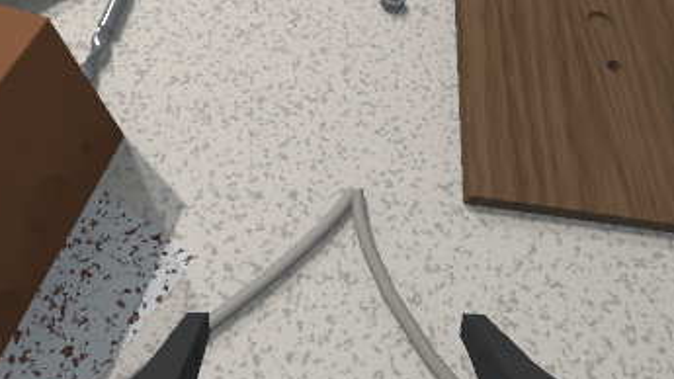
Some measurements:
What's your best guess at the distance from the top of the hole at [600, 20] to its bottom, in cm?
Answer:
about 0.3 cm
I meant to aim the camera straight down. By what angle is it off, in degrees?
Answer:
about 24 degrees
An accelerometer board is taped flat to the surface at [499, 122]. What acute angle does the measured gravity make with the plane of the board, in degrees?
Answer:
about 90 degrees
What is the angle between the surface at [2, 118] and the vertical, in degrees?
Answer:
about 0 degrees
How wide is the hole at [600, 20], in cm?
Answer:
about 1.6 cm
